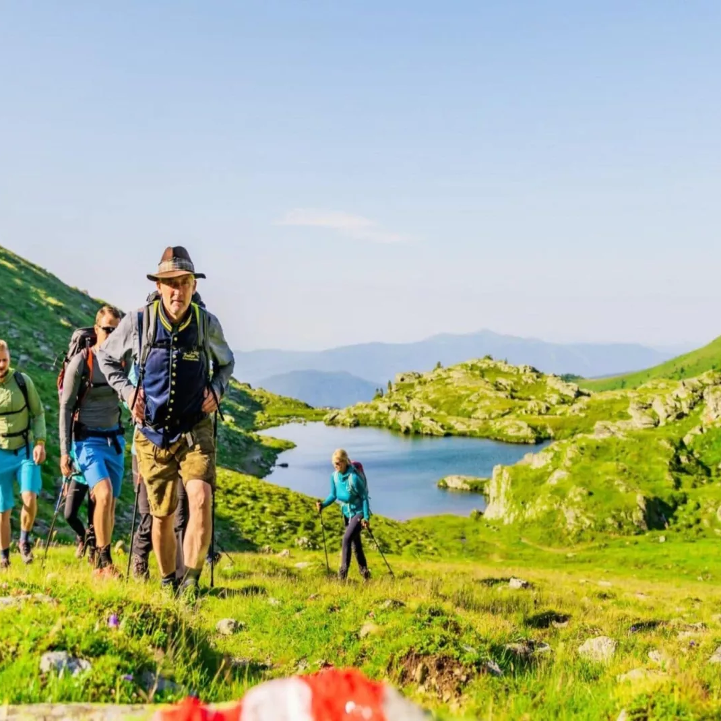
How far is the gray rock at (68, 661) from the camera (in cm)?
398.0
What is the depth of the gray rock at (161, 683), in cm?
423.8
